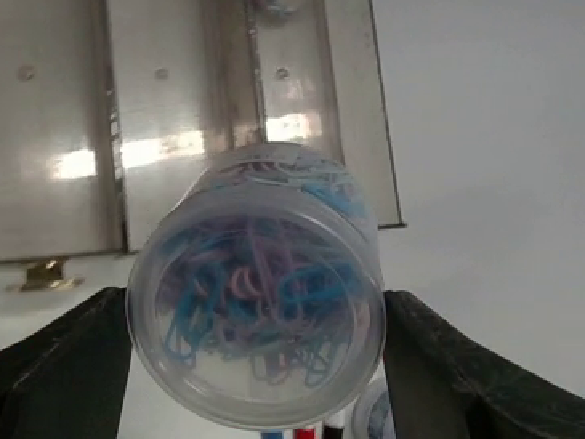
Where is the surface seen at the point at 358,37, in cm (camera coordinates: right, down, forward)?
(3.9, -10.8, 37.5)

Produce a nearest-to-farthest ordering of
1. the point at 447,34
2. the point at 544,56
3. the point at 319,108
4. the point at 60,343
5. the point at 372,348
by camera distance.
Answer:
the point at 60,343 → the point at 372,348 → the point at 319,108 → the point at 447,34 → the point at 544,56

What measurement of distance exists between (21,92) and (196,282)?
262 millimetres

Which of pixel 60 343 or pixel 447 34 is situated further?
pixel 447 34

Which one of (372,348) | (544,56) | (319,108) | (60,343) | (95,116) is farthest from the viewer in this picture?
(544,56)

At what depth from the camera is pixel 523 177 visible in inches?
18.83

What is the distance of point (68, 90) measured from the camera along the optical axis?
363 mm

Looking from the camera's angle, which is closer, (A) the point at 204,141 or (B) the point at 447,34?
(A) the point at 204,141

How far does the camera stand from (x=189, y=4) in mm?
396

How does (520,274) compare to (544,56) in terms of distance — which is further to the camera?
(544,56)

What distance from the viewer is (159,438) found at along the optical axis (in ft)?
1.184

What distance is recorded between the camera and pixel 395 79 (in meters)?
0.445

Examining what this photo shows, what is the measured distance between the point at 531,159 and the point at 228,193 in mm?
396

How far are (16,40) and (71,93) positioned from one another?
41mm

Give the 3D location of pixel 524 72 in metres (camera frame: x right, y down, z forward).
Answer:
(0.180, -0.114, 0.490)

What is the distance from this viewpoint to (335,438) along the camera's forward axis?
1.292 ft

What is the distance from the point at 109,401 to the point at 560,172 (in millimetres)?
448

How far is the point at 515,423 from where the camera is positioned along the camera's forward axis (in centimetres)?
6.9

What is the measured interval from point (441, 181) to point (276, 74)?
0.461ft

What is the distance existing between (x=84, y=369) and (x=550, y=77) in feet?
1.565

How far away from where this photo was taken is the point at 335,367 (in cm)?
14.5

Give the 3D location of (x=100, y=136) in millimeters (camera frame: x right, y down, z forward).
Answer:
(-113, -48, 367)

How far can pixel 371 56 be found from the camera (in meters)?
0.372
